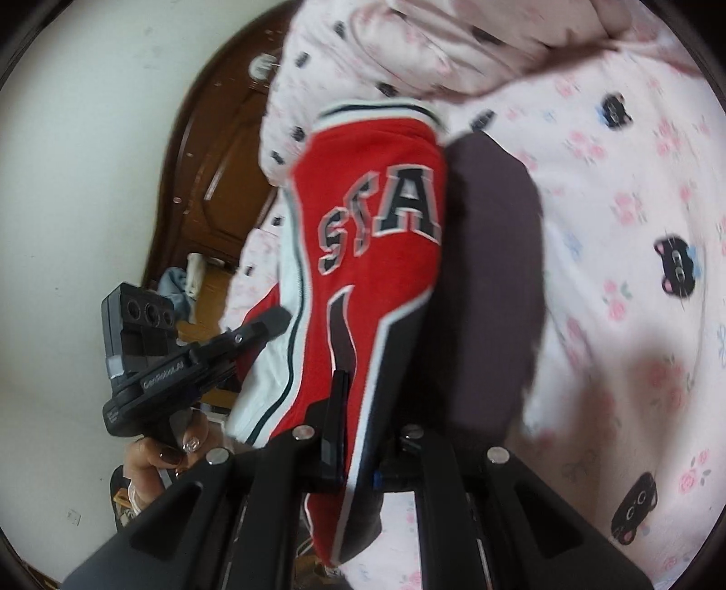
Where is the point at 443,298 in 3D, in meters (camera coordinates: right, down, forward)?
(0.033, -0.003, 0.102)

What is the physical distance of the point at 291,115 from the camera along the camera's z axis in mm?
399

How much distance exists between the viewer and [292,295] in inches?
7.04

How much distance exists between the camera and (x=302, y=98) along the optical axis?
356 millimetres

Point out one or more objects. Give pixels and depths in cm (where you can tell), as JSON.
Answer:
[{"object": "dark folded garment", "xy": [494, 272], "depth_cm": 10.2}, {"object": "red jersey", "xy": [371, 191]}, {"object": "brown wooden headboard", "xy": [213, 182], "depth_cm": 93.1}]

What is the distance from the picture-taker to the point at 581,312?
9.9cm

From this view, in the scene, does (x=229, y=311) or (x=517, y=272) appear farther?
(x=229, y=311)

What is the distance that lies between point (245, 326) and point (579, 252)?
0.206 meters

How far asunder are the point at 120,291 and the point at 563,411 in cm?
29.0

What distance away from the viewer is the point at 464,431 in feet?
0.301

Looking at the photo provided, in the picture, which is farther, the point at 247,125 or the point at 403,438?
the point at 247,125

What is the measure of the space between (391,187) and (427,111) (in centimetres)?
5.8

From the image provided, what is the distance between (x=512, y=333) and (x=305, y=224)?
0.400ft

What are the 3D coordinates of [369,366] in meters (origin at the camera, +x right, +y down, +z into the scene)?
(0.004, 0.017, 0.078)

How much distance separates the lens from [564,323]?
0.106m

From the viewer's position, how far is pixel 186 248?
3.391 ft

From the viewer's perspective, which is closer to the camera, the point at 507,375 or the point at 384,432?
the point at 384,432

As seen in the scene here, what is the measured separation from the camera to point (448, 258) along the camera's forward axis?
0.104 meters
